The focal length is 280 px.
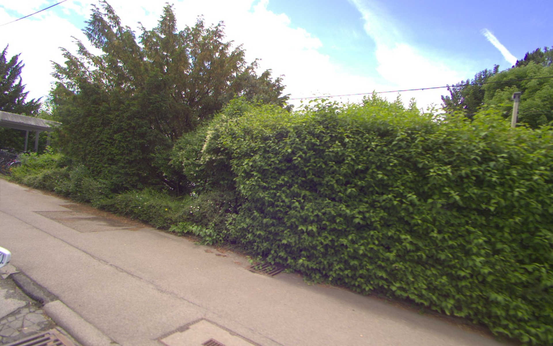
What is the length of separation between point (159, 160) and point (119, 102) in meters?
1.86

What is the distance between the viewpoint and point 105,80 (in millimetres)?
9994

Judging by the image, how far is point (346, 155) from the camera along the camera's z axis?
396 cm

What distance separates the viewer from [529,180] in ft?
10.1

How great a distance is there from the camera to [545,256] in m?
3.03

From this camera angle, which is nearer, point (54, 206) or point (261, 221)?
point (261, 221)

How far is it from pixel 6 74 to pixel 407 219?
24.3m

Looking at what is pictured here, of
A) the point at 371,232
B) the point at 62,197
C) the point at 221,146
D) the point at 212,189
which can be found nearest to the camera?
the point at 371,232

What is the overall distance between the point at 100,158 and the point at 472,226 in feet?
27.9

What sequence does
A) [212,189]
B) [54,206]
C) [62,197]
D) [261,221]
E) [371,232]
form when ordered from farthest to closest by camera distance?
[62,197] → [54,206] → [212,189] → [261,221] → [371,232]

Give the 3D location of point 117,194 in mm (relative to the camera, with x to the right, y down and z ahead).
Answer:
(-4332, 357, 7700)

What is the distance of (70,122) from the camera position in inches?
338

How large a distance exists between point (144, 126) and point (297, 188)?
16.1ft

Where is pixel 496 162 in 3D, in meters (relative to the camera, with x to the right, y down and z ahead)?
(2.50, -0.20, 3.24)

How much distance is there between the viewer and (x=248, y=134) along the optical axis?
5.61 m

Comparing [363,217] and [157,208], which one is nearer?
[363,217]

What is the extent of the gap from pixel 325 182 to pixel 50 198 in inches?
345

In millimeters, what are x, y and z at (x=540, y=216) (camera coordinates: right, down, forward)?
(2842, 368, 3070)

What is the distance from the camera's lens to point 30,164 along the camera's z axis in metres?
11.6

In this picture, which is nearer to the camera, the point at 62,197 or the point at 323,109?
the point at 323,109

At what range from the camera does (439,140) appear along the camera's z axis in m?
3.49

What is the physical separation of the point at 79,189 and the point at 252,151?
626 cm

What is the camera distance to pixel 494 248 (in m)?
3.26
